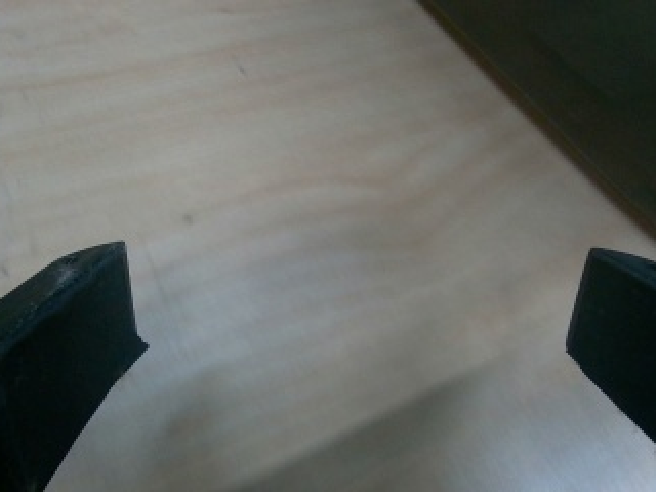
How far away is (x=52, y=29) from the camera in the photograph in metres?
0.176

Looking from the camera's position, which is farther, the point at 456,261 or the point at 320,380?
the point at 456,261

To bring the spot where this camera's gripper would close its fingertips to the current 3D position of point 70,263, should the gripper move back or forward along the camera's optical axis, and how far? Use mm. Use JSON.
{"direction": "back", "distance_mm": 38}

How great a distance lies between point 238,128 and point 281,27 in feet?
0.196

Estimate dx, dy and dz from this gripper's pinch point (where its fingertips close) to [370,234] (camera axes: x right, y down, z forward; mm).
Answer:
(8, -11, 28)

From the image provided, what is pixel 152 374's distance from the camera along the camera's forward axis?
11.5 cm

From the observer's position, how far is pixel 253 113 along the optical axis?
163mm

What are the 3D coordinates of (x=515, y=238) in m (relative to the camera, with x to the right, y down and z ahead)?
(0.060, -0.002, 0.146)

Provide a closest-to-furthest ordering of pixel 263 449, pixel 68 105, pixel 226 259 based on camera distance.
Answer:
1. pixel 263 449
2. pixel 226 259
3. pixel 68 105

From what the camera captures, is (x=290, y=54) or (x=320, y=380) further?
(x=290, y=54)

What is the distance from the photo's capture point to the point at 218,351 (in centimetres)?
11.9

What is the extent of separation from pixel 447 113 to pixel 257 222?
0.086 metres

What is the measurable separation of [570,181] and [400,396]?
10.0cm

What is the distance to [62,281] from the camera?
2.76 inches

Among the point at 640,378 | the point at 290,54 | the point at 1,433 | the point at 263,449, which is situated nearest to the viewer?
the point at 1,433

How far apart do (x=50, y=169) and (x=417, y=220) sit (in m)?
0.123

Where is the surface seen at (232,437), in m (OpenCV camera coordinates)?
(-0.024, 0.048, 0.109)

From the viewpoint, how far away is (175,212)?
14.0 cm

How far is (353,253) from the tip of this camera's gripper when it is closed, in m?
0.024

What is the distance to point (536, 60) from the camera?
18.1 centimetres

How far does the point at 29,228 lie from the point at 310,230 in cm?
8.7

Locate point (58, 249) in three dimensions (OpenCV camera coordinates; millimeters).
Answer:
(-81, 1, 130)

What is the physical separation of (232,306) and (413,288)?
5.3cm

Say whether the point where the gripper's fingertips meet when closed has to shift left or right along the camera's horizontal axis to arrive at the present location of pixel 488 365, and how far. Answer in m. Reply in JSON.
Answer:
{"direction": "right", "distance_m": 0.040}

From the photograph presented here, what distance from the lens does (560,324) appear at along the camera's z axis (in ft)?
0.433

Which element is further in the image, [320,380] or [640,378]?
[320,380]

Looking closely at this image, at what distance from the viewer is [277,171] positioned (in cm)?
15.1
